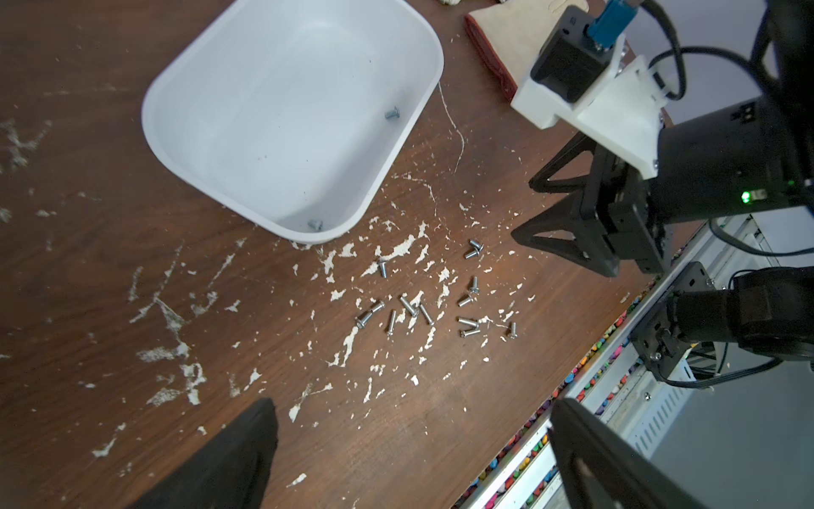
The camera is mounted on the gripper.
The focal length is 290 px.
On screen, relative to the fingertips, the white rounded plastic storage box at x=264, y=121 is higher.
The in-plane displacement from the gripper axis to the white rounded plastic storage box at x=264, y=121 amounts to 0.14 metres to the left and 0.07 metres up.
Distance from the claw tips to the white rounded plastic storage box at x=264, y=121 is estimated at 0.28 metres.
